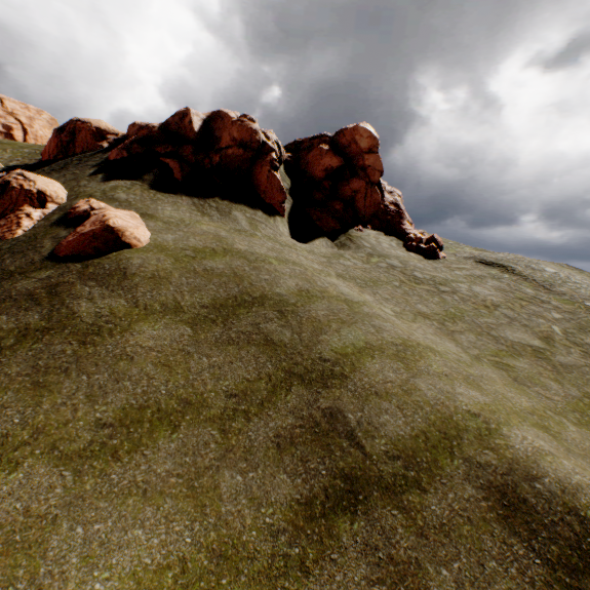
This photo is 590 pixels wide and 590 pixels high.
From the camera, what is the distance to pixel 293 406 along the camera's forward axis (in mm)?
8692

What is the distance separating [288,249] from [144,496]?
43.5ft

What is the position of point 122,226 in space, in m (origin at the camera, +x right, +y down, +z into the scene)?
(-6.41, -2.54, 12.00)

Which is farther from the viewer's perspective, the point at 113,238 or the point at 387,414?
the point at 113,238

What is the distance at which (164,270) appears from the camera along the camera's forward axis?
1156cm

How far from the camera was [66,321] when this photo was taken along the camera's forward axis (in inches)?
355

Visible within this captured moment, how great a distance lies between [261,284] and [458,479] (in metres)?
8.49

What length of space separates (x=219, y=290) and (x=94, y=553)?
787 centimetres

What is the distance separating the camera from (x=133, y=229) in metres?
12.6

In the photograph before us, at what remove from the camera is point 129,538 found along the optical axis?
5698mm

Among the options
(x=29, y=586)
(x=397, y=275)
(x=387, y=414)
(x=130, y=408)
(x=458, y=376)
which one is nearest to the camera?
(x=29, y=586)

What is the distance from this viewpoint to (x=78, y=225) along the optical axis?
43.4ft

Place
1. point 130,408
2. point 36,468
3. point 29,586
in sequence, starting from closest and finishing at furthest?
point 29,586 → point 36,468 → point 130,408

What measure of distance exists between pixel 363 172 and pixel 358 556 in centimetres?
2567

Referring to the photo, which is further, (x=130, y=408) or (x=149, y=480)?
(x=130, y=408)

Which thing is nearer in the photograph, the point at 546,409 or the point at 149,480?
the point at 149,480

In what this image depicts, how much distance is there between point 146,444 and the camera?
7.15 metres

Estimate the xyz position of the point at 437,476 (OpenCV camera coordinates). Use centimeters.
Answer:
(328, 420, 761)

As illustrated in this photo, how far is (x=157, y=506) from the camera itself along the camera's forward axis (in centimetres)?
624

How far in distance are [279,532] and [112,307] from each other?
765 centimetres

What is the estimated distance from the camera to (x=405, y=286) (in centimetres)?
1922

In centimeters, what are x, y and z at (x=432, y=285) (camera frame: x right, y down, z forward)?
(823, -53, 2012)

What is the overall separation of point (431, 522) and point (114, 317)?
9532mm
